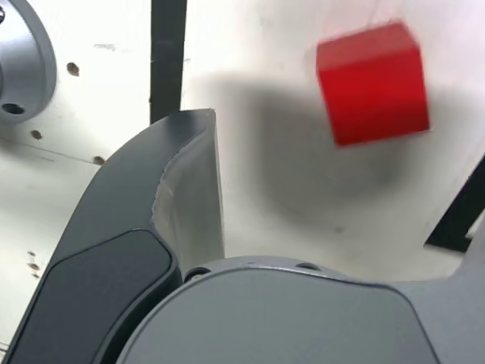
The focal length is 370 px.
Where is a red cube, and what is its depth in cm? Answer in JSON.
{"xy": [370, 73], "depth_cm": 14.6}
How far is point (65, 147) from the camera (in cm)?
26.9
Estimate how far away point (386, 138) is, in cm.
15.9
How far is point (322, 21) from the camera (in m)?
0.179
